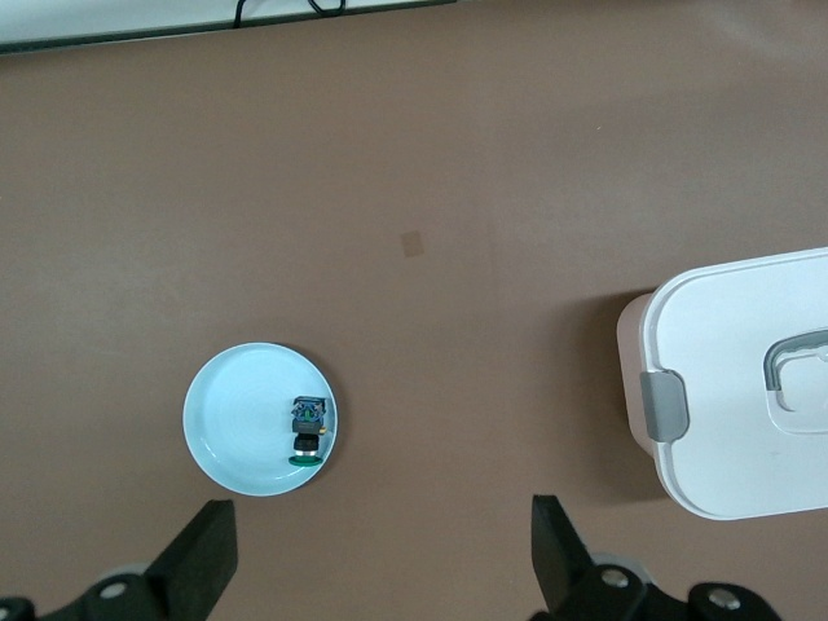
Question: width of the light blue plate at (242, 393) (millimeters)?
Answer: 182

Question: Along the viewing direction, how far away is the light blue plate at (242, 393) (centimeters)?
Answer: 60.7

